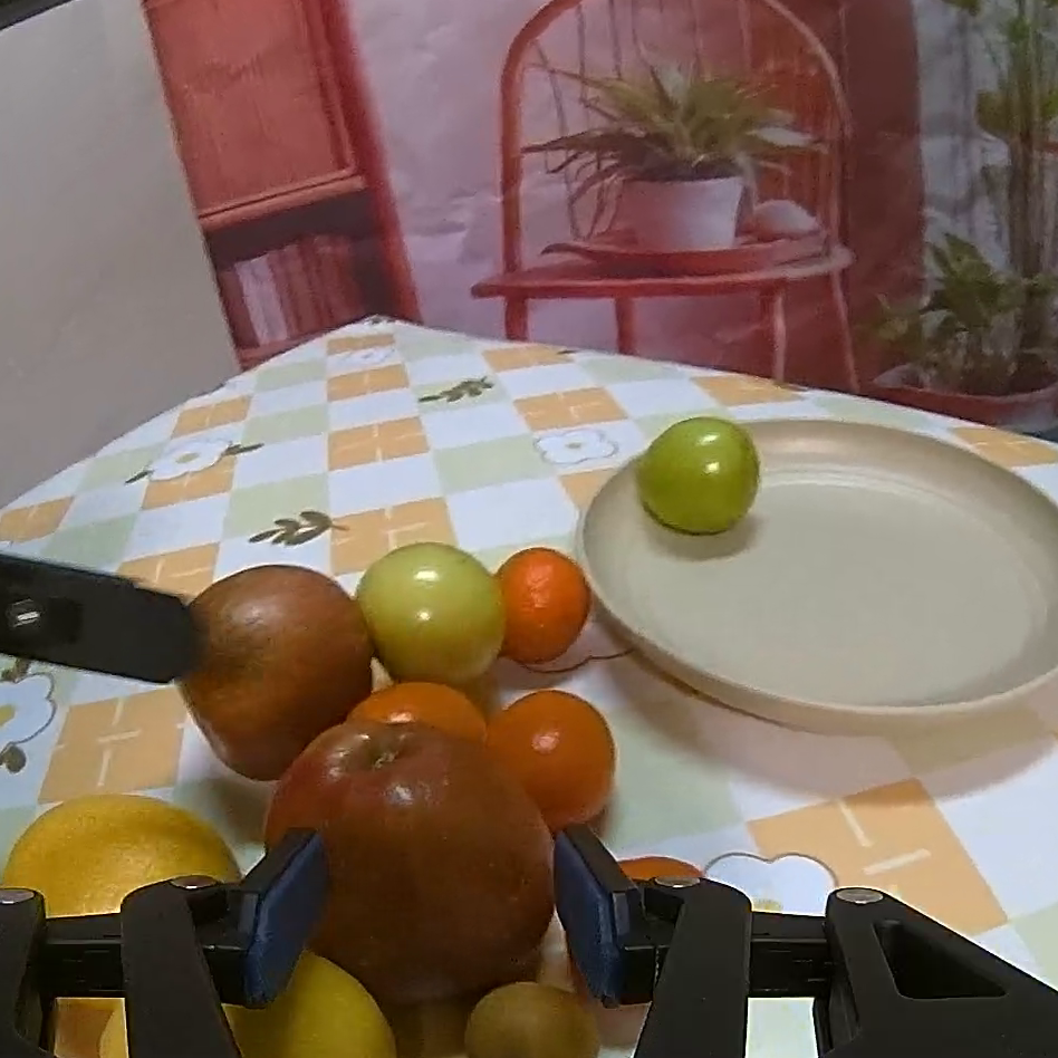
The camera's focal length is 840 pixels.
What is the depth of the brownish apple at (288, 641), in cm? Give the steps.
Physical span: about 5.6 cm
Opposite edges: (196, 725), (344, 591)
Span in the image = sqrt((344 - 196)^2 + (725 - 591)^2) = 200 px
Depth = focal length * physical span / span in the image = 840 * 5.6 / 200 = 23.5 cm
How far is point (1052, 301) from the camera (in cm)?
83.6
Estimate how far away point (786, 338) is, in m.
0.895
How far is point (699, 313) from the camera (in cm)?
87.8
